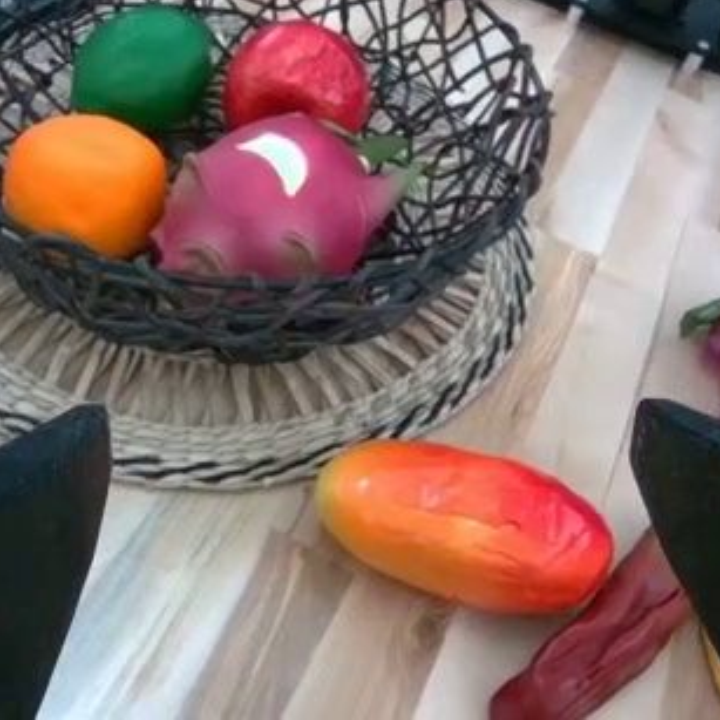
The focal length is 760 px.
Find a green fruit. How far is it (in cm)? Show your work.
Location: (141, 73)
Edge pixels: (82, 46), (208, 84)
Span in pixels = sqrt((208 - 82)^2 + (84 - 46)^2) = 132 px
Physical span ≈ 7.3 cm
Distance from the camera = focal length * physical span / span in pixels = 760 * 7.3 / 132 = 42.0 cm
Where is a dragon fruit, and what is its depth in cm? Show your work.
Location: (277, 205)
Edge pixels: (184, 166), (360, 254)
Span in pixels = sqrt((360 - 184)^2 + (254 - 166)^2) = 197 px
Physical span ≈ 8.5 cm
Distance from the camera = focal length * physical span / span in pixels = 760 * 8.5 / 197 = 32.8 cm
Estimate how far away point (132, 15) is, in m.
0.43
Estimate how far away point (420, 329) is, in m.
0.41
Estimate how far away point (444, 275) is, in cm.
29.6
